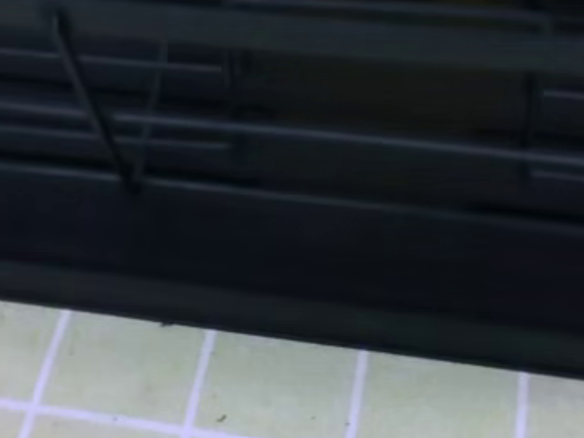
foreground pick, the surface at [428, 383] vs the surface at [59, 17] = the surface at [59, 17]
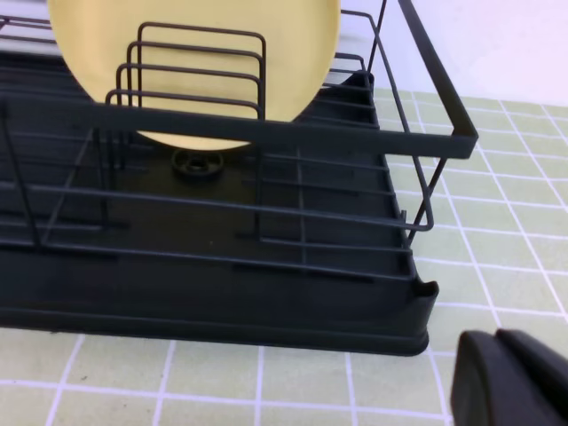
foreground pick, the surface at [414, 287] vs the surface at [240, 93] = the surface at [414, 287]
